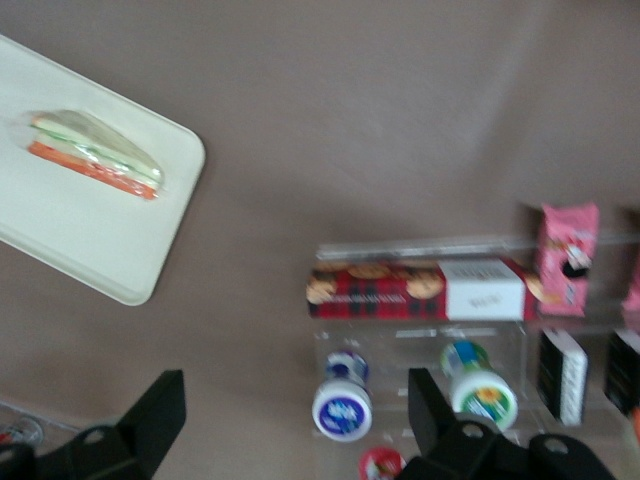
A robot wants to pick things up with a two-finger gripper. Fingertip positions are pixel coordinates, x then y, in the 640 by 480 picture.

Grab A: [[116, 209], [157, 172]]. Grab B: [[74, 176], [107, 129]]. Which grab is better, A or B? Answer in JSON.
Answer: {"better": "B", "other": "slips"}

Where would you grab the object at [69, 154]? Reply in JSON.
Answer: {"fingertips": [[81, 176], [99, 126]]}

